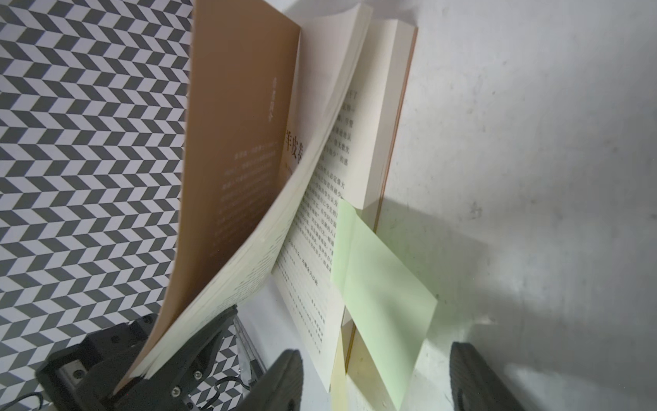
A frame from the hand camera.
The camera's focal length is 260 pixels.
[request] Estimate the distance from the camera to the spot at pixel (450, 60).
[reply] roughly 8.2 cm
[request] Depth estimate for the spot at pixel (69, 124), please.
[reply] roughly 48.2 cm
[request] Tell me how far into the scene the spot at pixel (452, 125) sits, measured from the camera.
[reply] roughly 8.4 cm
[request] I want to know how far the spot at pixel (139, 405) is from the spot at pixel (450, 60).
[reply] roughly 23.5 cm
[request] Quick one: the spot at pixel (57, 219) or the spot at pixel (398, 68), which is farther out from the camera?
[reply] the spot at pixel (57, 219)
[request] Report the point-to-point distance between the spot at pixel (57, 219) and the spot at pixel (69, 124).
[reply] roughly 15.4 cm
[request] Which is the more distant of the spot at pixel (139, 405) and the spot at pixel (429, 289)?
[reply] the spot at pixel (139, 405)
